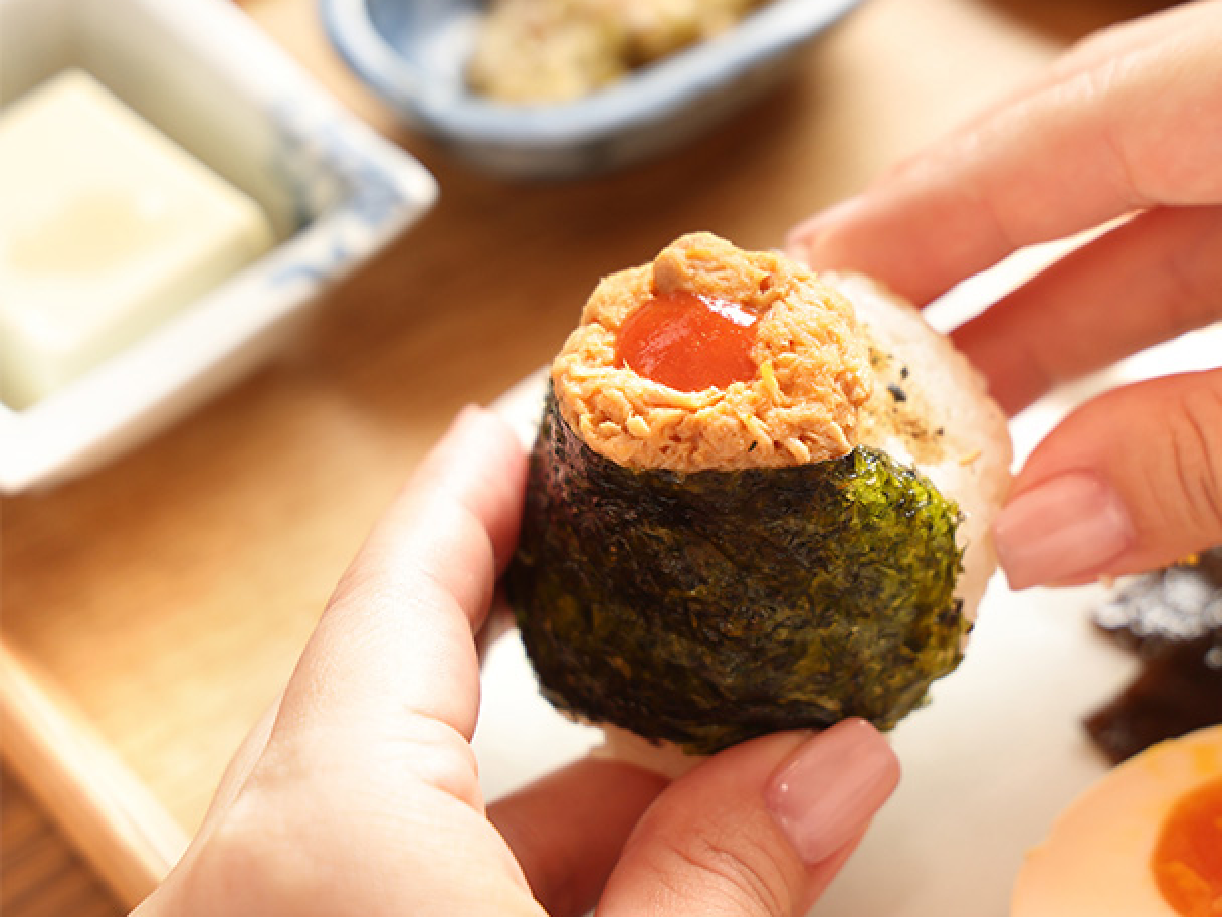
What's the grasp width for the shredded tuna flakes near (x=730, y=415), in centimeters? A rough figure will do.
I'd put it at 4 cm.

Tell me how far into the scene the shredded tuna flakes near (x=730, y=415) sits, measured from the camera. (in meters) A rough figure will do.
It's 0.28 m away.

